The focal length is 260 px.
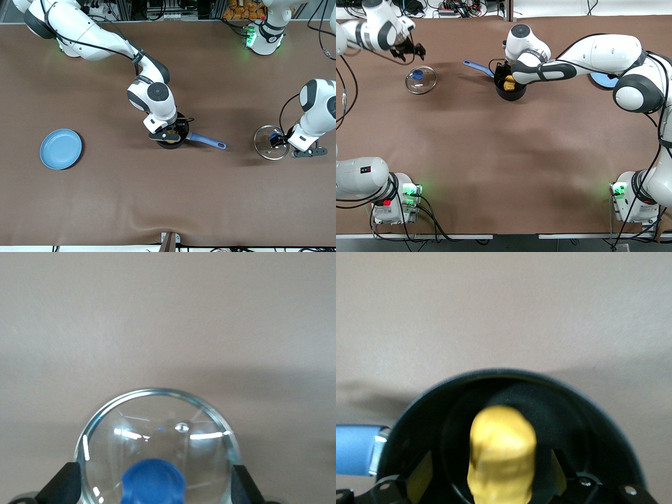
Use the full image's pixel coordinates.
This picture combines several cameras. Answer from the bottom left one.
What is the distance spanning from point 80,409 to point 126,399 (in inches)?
1.94

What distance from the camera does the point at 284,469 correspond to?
267mm

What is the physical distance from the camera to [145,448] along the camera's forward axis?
26.5cm

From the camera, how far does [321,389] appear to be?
26.1 centimetres

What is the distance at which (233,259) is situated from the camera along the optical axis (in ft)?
0.83

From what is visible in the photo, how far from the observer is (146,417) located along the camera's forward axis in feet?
0.86

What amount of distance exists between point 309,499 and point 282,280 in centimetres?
23.1

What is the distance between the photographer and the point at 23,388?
0.26 metres

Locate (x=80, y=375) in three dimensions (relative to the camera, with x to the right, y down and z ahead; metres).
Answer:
(-0.089, -0.002, 0.262)

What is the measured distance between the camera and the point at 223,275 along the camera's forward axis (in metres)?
0.25

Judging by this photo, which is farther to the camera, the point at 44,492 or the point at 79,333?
the point at 79,333

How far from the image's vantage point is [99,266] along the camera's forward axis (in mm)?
254

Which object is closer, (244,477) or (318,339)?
(244,477)

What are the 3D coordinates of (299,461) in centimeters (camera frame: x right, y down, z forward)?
(14.0, 8.9, 26.7)

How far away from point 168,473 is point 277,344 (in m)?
0.16

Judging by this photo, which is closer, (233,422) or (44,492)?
(44,492)

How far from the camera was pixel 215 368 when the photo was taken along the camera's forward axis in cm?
26.0

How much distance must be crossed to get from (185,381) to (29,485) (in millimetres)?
198

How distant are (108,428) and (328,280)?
267mm

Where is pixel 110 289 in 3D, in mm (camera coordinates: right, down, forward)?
(-56, -87, 255)

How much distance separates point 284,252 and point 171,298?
0.393ft
